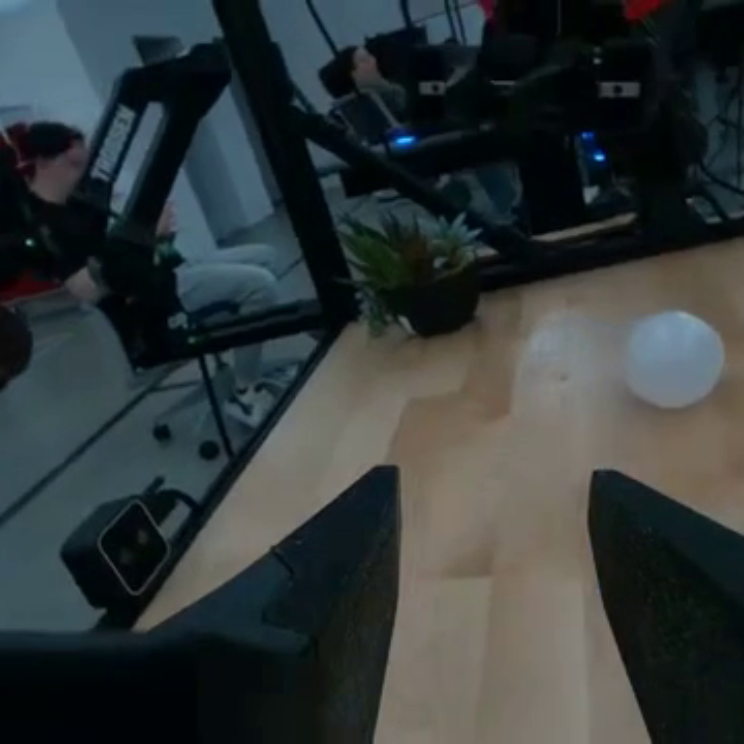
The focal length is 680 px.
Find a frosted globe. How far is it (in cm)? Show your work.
Position in the image: (672, 350)
Edge pixels: (625, 360), (724, 360)
Size in pixels = 724 - 625 = 99 px
Actual size ≈ 5.8 cm
Distance from the camera = focal length * actual size / size in pixels = 680 * 5.8 / 99 = 39.8 cm
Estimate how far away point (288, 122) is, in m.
0.676
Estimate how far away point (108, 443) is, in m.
2.720
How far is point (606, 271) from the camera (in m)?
0.676
